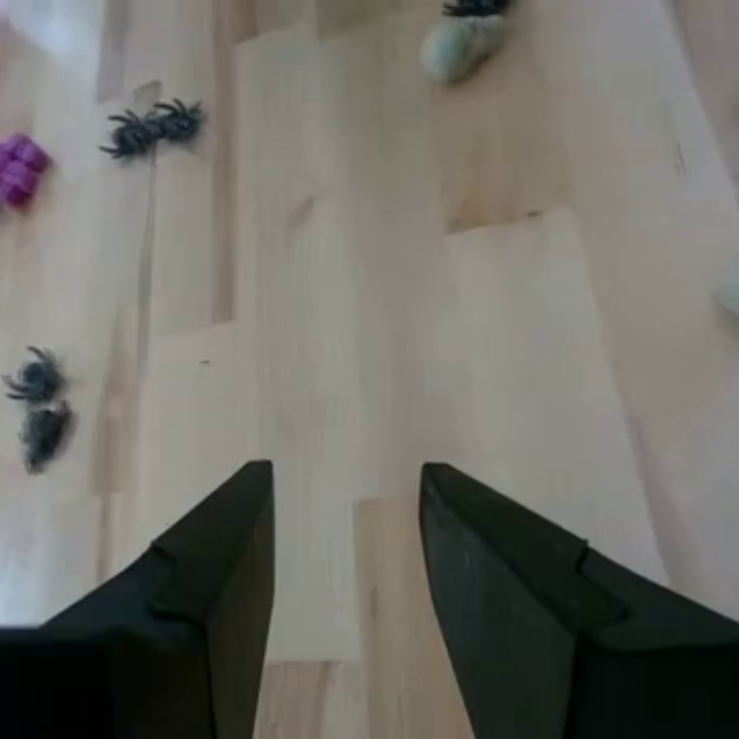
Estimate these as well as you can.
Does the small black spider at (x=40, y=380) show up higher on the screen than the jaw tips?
yes

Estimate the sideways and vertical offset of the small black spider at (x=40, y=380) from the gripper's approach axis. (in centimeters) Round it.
left by 12 centimeters; down by 5 centimeters

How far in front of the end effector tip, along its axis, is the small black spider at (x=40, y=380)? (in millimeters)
181 millimeters

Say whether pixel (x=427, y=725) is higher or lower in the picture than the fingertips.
lower

